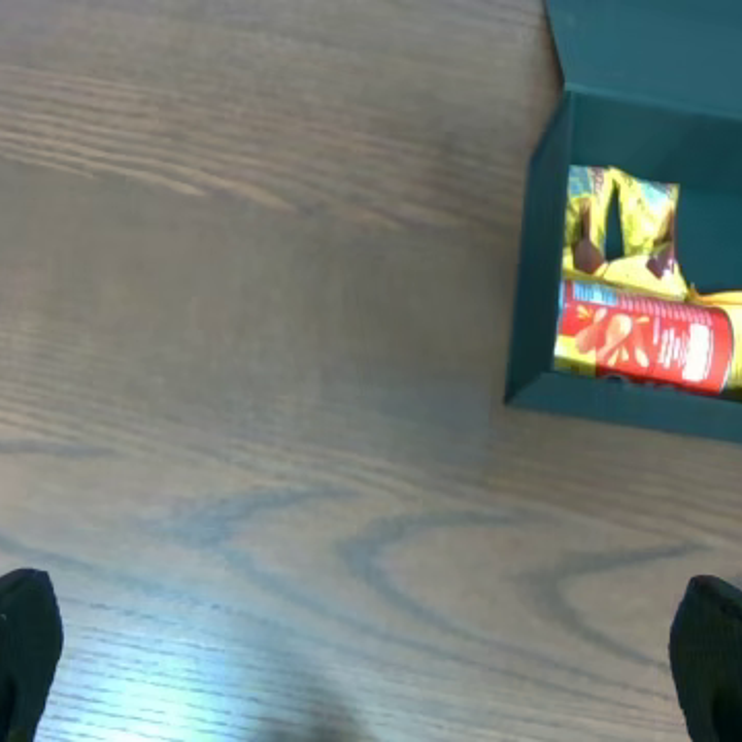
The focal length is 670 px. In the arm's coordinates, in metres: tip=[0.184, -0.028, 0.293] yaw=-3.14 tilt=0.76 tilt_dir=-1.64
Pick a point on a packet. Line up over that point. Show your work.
Packet: at (693, 347)
Spot straight below the gripper: (322, 589)
Error right in the picture ≈ 0.198 m
Error up in the picture ≈ 0.129 m
Picture right, in the arm's axes = (cos(yaw), sin(yaw)) = (cos(-3.14), sin(-3.14)) = (-1.000, -0.002)
Picture up, in the arm's axes = (-sin(yaw), cos(yaw)) = (0.002, -1.000)
Move = error right × picture right + error up × picture up = 0.198 × (-1.000, -0.002) + 0.129 × (0.002, -1.000) = (-0.198, -0.129) m
New position = tip + move = (0.184, -0.028) + (-0.198, -0.129) = (-0.014, -0.157) m
Distance to move = √((-0.198)² + (-0.129)²) = 0.236 m
Lined up to begin with (within 0.02 m)? 0.236 ≥ 0.02, so no
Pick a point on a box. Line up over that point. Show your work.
Box: at (707, 106)
Spot straight below the gripper: (322, 589)
Error right in the picture ≈ 0.221 m
Error up in the picture ≈ 0.278 m
Picture right, in the arm's axes = (cos(yaw), sin(yaw)) = (cos(-3.14), sin(-3.14)) = (-1.000, -0.002)
Picture up, in the arm's axes = (-sin(yaw), cos(yaw)) = (0.002, -1.000)
Move = error right × picture right + error up × picture up = 0.221 × (-1.000, -0.002) + 0.278 × (0.002, -1.000) = (-0.220, -0.278) m
New position = tip + move = (0.184, -0.028) + (-0.220, -0.278) = (-0.036, -0.306) m
Distance to move = √((-0.220)² + (-0.278)²) = 0.355 m
Lined up to begin with (within 0.02 m)? 0.355 ≥ 0.02, so no
